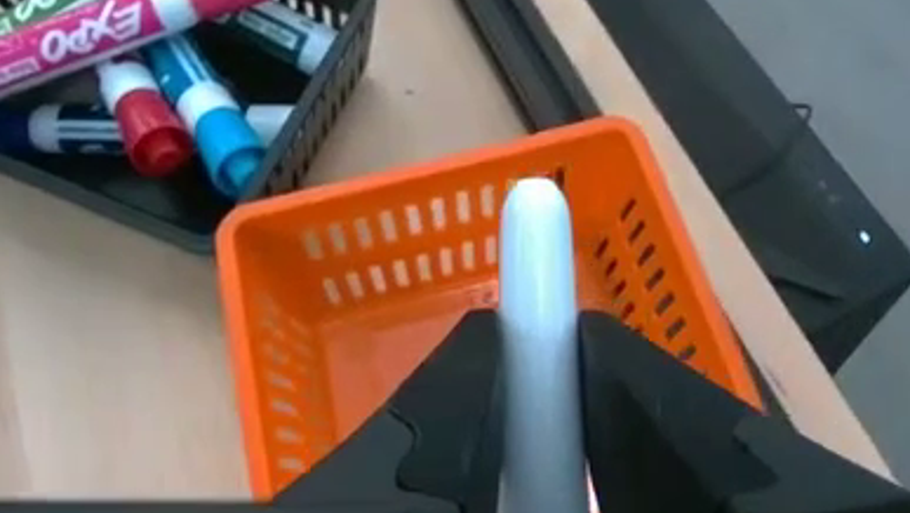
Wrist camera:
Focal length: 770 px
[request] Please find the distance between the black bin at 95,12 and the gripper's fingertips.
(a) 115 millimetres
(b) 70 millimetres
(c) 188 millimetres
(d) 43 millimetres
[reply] (c) 188 millimetres
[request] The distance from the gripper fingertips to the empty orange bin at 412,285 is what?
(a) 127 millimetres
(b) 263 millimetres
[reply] (a) 127 millimetres
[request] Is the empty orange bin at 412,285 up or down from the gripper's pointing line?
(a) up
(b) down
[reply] (b) down
